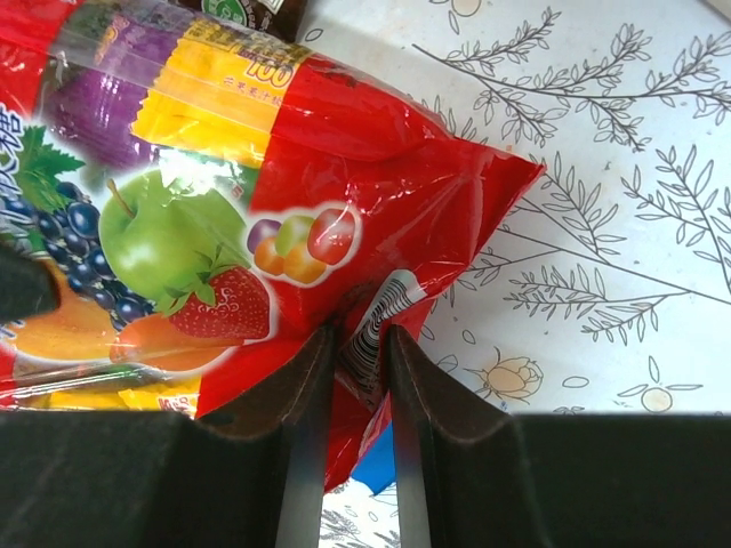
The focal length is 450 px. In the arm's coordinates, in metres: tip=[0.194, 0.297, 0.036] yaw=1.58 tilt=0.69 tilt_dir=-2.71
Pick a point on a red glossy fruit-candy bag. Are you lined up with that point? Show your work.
Red glossy fruit-candy bag: pixel (222, 191)
Going straight down, the gripper lands at: (361, 336)
Gap right in the picture ≈ -0.019 m
Gap up in the picture ≈ 0.049 m
Picture right, in the arm's axes = (cos(yaw), sin(yaw)) = (cos(1.58), sin(1.58)) = (-0.009, 1.000)
Picture up, in the arm's axes = (-sin(yaw), cos(yaw)) = (-1.000, -0.009)
Move = gap right × picture right + gap up × picture up = -0.019 × (-0.009, 1.000) + 0.049 × (-1.000, -0.009) = (-0.049, -0.019) m
Goal = tip + move = (0.194, 0.297) + (-0.049, -0.019) = (0.145, 0.278) m
Distance to move = √((-0.049)² + (-0.019)²) = 0.053 m
Lined up (within 0.02 m)? 0.053 ≥ 0.02, so no
